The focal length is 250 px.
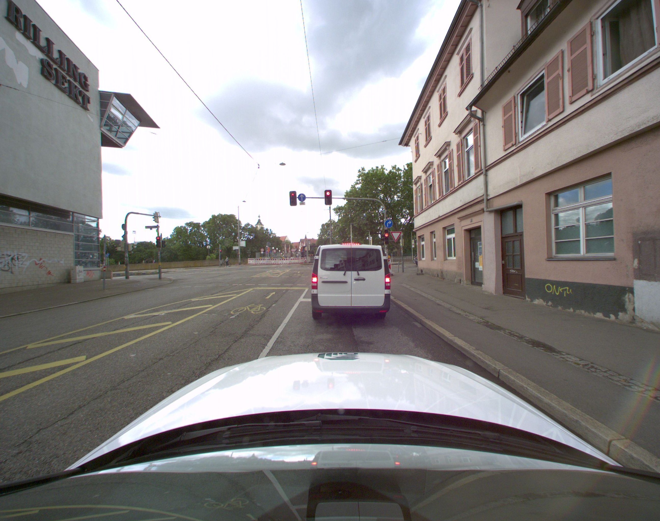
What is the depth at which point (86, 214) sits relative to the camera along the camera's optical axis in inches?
658

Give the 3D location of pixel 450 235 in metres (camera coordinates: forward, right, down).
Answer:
(13.38, 6.28, -1.25)

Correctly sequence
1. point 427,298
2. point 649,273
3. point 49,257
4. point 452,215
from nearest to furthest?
point 649,273
point 427,298
point 452,215
point 49,257

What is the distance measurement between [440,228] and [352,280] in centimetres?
1075

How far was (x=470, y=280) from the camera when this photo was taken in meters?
11.3

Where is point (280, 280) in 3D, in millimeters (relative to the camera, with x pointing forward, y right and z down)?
(15166, -3308, 1329)

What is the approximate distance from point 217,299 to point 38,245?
14015 millimetres

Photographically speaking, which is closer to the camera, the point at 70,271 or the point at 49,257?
the point at 49,257

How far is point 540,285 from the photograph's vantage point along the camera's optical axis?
7.05 metres

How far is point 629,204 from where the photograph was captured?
16.1 ft

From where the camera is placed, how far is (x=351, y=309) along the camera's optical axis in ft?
18.0

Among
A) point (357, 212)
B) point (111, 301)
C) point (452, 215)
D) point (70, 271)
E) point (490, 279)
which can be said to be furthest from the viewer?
point (357, 212)

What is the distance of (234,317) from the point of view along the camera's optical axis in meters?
6.55

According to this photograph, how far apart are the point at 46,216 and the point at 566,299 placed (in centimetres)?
2530

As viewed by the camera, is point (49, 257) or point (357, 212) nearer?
point (49, 257)

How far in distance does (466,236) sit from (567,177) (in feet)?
17.1

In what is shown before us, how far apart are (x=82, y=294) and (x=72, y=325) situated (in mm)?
8285

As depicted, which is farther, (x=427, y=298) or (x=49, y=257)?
(x=49, y=257)

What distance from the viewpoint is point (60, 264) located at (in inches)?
622

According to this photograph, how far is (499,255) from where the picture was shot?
8.98 metres

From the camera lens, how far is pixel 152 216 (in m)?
26.0

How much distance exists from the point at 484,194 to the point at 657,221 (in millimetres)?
5157

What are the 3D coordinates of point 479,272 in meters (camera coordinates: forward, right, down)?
(11.39, 6.69, 0.61)
